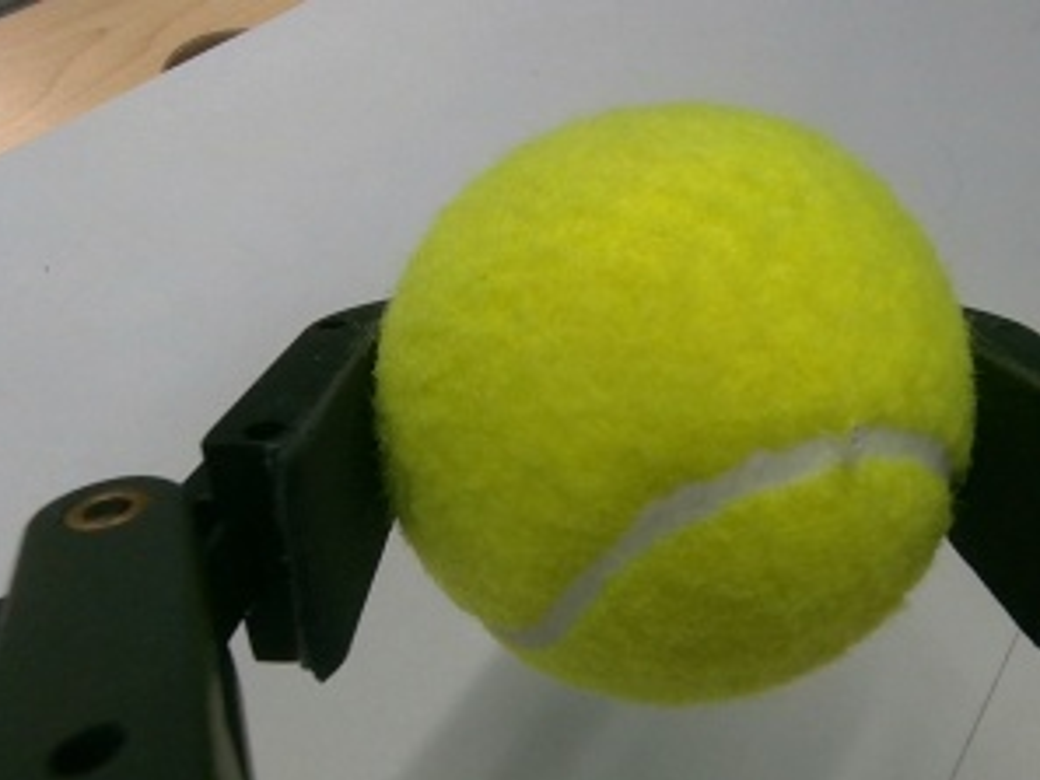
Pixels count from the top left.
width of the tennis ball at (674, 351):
2.5 in
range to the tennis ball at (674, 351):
2.6 in
